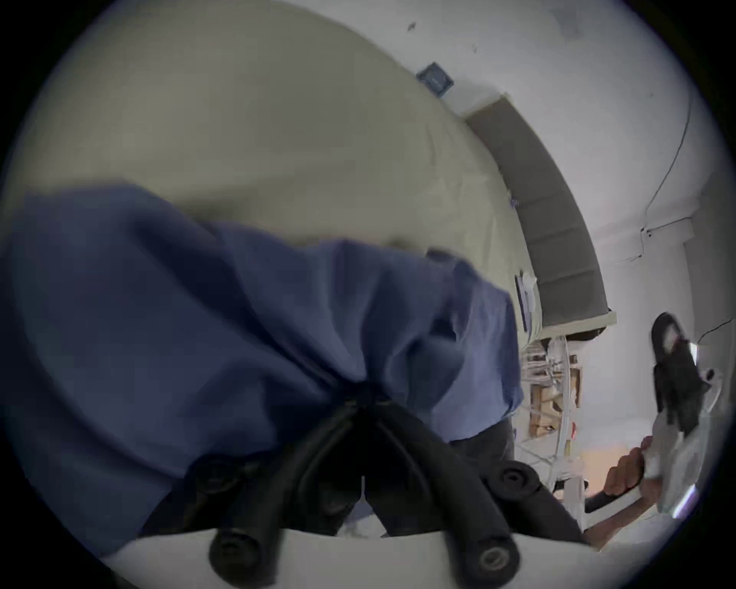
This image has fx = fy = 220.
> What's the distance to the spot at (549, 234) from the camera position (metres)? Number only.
0.607
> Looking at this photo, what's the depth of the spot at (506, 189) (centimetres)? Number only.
69.3
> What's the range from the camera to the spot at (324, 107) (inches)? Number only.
5.9
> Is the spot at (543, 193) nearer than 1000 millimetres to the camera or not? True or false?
true
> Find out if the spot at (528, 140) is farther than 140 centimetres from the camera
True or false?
false
